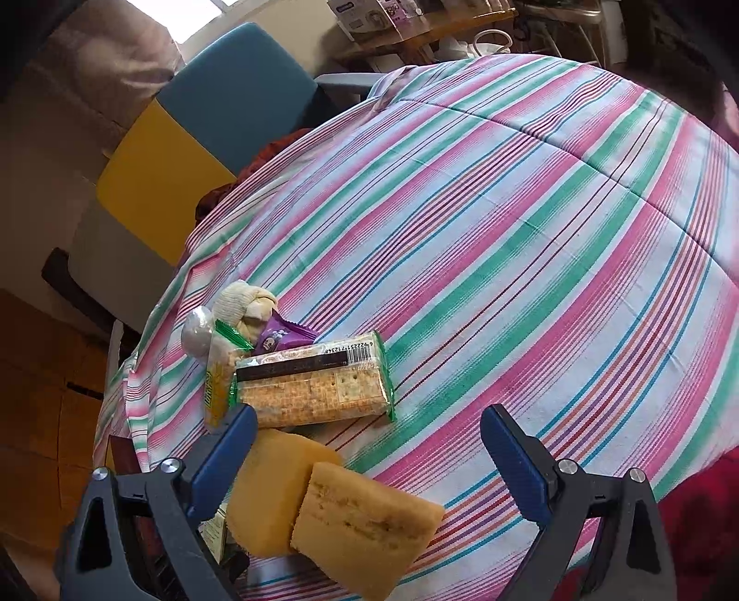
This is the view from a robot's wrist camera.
what is distance of the spot at (307, 176) to the camera
A rough figure will do. 330 mm.
Please estimate how far the spot at (476, 103) lies from the spot at (417, 424). A rough figure will do. 346 mm.
Which of the two, the spot at (357, 247) or the spot at (417, 424), is further from the camera? The spot at (357, 247).
